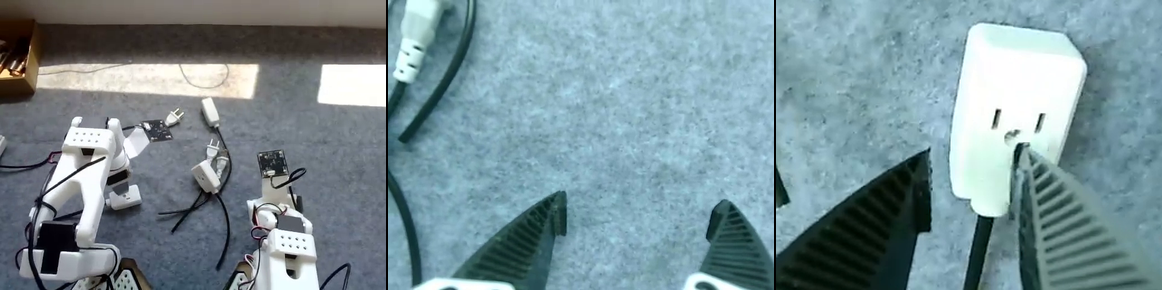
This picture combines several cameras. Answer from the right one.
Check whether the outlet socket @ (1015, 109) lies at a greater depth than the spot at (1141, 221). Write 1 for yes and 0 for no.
0

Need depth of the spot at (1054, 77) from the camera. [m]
0.125 meters

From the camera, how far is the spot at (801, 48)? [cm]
13.7 centimeters

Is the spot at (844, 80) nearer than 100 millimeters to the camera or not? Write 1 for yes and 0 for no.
0

